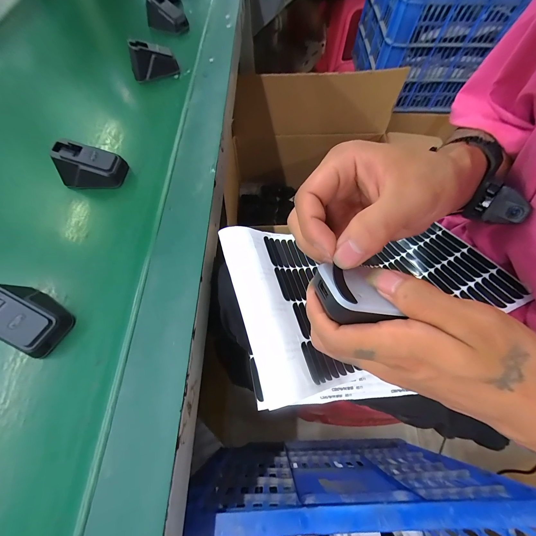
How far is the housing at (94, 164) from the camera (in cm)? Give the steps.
Opposite edges: (50, 154), (127, 173)
Physical span: about 9.2 cm
Span in the image = sqrt((127 - 50)^2 + (173 - 154)^2) = 79 px
Focal length: about 250 px
Depth = focal length * physical span / span in the image = 250 * 9.2 / 79 = 29.1 cm
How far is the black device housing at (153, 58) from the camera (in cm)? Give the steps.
Opposite edges: (130, 61), (177, 61)
Physical span: about 7.3 cm
Span in the image = 177 - 130 = 47 px
Depth = focal length * physical span / span in the image = 250 * 7.3 / 47 = 38.8 cm
